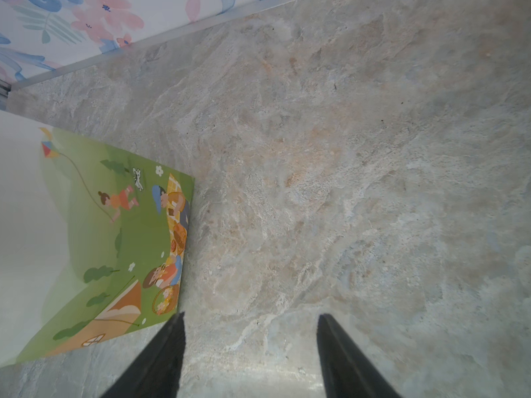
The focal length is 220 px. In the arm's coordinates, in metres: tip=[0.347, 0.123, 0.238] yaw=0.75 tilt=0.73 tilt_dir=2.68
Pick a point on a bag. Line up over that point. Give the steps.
Bag: at (1, 224)
Going straight down, the gripper lands at: (298, 272)
Offset right in the picture ~ -0.152 m
Offset up in the picture ~ 0.045 m
Picture right, in the arm's axes = (cos(yaw), sin(yaw)) = (cos(0.75), sin(0.75)) = (0.732, 0.682)
Picture up, in the arm's axes = (-sin(yaw), cos(yaw)) = (-0.682, 0.732)
Move = offset right * picture right + offset up * picture up = -0.152 * (0.732, 0.682) + 0.045 * (-0.682, 0.732) = (-0.142, -0.071) m
Target = tip + move = (0.347, 0.123) + (-0.142, -0.071) = (0.205, 0.052) m
Distance to move = sqrt((-0.142)**2 + (-0.071)**2) = 0.159 m
Lined up before moving (within 0.02 m)? 0.159 >= 0.02, so no
